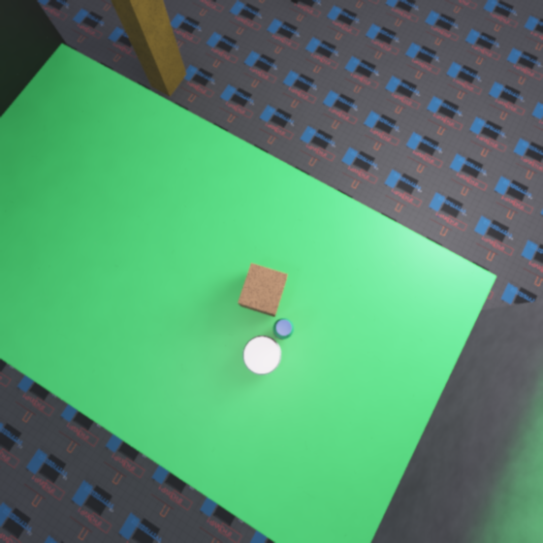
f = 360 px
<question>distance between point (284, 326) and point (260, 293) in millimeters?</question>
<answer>104 millimeters</answer>
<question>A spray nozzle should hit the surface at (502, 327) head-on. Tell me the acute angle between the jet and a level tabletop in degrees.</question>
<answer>0°</answer>
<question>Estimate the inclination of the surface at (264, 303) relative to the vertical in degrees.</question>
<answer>90°</answer>
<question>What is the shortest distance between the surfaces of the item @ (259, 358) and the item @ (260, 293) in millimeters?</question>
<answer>46 millimeters</answer>
